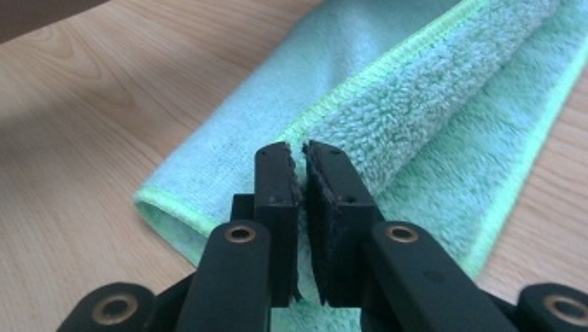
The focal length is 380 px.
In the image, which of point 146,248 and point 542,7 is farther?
point 542,7

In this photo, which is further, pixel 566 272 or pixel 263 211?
pixel 566 272

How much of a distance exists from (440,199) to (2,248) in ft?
0.561

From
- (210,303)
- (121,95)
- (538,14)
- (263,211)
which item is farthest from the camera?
(121,95)

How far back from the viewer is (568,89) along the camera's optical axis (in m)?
0.154

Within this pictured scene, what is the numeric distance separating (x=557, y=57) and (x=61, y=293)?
0.719 ft

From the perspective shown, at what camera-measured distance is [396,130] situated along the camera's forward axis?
0.117 meters

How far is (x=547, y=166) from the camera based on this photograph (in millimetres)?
139

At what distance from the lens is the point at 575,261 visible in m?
0.123

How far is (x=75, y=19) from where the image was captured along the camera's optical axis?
0.260m

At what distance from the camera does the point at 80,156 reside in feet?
0.574

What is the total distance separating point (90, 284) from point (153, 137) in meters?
0.071

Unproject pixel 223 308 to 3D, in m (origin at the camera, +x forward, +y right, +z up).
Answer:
(0.053, -0.010, -0.020)

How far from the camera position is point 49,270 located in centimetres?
14.0

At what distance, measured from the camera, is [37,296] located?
0.439 feet

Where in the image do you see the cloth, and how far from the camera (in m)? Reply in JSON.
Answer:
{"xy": [438, 90], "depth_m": 0.130}

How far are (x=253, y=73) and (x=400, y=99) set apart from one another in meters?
0.091

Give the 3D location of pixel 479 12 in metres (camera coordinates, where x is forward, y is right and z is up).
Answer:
(0.156, 0.075, 0.063)
